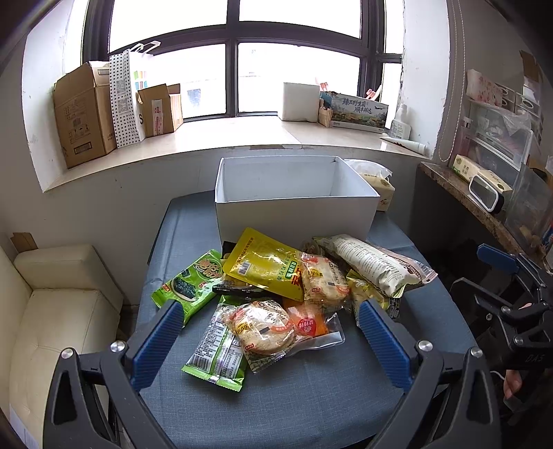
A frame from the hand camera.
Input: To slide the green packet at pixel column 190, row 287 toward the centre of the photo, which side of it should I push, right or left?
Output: Left
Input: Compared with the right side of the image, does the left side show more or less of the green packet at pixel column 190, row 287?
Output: More
